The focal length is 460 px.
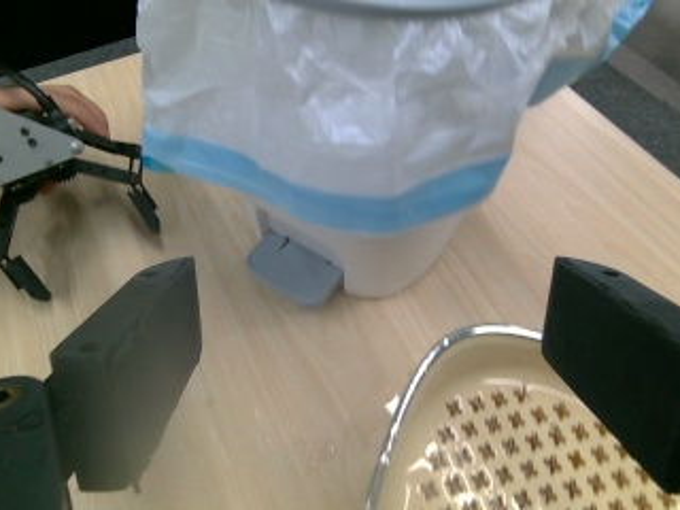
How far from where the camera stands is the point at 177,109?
0.693 feet

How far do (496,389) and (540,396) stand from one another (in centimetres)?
2.1

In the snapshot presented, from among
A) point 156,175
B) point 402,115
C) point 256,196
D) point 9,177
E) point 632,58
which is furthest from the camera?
point 632,58

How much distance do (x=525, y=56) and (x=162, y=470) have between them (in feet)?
0.994

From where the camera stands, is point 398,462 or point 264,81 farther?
point 398,462

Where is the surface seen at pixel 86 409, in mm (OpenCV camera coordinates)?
(-36, 22, 64)

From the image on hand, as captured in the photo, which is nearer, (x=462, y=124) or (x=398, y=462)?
(x=462, y=124)

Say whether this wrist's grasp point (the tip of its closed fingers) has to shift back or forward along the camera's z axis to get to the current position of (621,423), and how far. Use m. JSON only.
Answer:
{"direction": "back", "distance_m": 0.034}

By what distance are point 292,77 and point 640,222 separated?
1.210 ft

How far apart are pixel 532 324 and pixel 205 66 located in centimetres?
28.8

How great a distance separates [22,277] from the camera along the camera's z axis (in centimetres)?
32.7

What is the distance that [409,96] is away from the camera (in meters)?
0.156

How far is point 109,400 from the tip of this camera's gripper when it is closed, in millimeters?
64

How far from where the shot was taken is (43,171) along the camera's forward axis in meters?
0.306

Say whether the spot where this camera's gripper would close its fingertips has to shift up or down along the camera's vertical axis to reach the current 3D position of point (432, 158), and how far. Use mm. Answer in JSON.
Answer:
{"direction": "up", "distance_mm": 42}

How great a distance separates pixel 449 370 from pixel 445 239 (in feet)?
0.483

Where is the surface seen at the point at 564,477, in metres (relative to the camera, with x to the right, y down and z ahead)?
(0.098, 0.097, 0.202)

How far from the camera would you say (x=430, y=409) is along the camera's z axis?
0.213 metres

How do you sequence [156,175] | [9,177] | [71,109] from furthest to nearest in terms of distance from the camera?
[156,175] → [71,109] → [9,177]

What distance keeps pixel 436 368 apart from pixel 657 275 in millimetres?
273

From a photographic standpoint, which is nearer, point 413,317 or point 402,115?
point 402,115

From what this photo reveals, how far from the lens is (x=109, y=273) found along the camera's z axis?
36.7 cm

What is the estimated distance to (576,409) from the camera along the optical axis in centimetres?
21.7

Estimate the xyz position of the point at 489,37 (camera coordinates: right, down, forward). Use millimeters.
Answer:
(49, -71, 151)

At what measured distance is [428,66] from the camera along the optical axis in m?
0.150

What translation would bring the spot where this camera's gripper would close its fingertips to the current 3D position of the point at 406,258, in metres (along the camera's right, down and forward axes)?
(0.039, -0.004, 0.202)

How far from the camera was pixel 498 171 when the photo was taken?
0.183 metres
